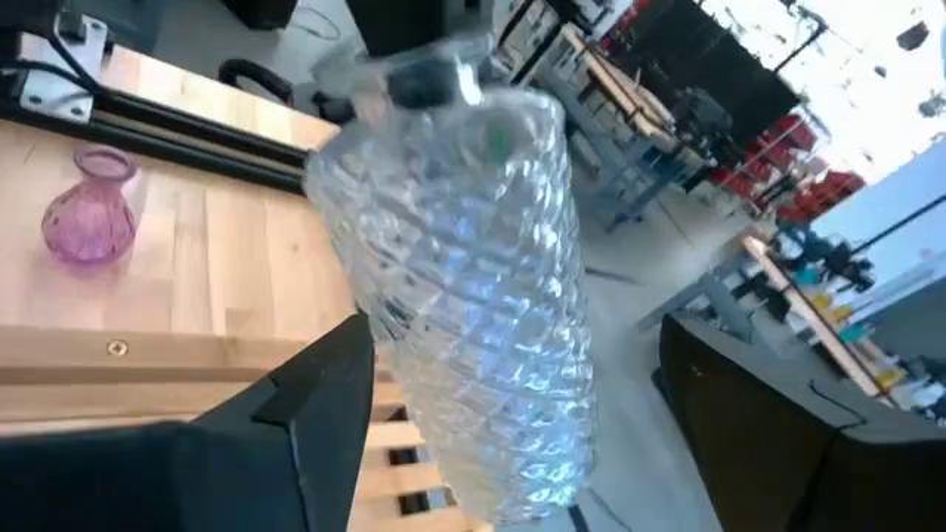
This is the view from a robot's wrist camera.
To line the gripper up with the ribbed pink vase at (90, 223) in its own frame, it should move 31.7 cm left and 4.8 cm down.
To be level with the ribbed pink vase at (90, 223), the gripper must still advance 27.1 cm.
